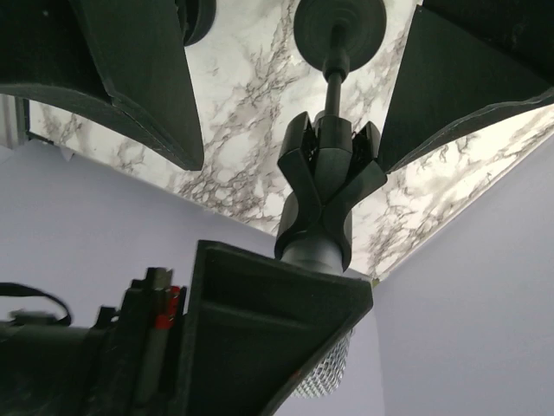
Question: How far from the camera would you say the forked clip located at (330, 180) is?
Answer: 17.0 cm

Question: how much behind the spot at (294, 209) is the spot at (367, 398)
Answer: 37.4 cm

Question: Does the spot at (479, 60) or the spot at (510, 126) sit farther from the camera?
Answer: the spot at (510, 126)

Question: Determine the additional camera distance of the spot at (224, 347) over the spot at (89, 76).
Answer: 5.6 cm

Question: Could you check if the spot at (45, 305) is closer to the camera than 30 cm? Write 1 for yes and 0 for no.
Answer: 0

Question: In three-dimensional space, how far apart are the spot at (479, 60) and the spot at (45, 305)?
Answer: 54.3 cm

